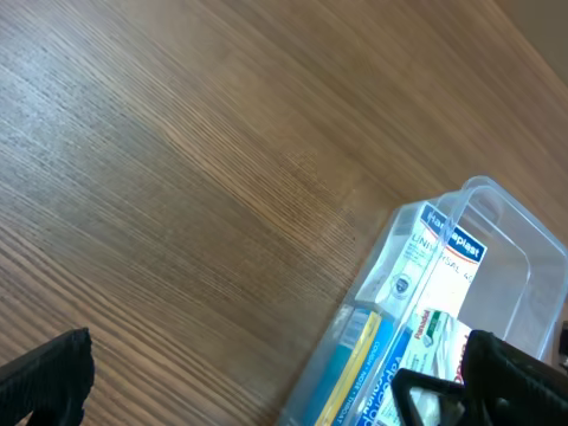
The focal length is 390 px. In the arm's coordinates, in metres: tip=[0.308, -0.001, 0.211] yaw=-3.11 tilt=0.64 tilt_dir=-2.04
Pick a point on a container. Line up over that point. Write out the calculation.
Container: pixel (520, 285)
Going straight down, the gripper lands at: (183, 282)
Offset right in the image ≈ 0.291 m
Offset up in the image ≈ -0.004 m
Image right, in the arm's axes = (cos(yaw), sin(yaw)) = (cos(-3.11), sin(-3.11)) = (-1.000, -0.032)
Image up, in the arm's axes = (-sin(yaw), cos(yaw)) = (0.032, -1.000)
Move = offset right × image right + offset up × image up = 0.291 × (-1.000, -0.032) + (-0.004) × (0.032, -1.000) = (-0.291, -0.005) m
Target = tip + move = (0.308, -0.001) + (-0.291, -0.005) = (0.017, -0.006) m
Distance to move = √((-0.291)² + (-0.005)²) = 0.291 m
Lined up already (within 0.02 m)? 0.291 ≥ 0.02, so no
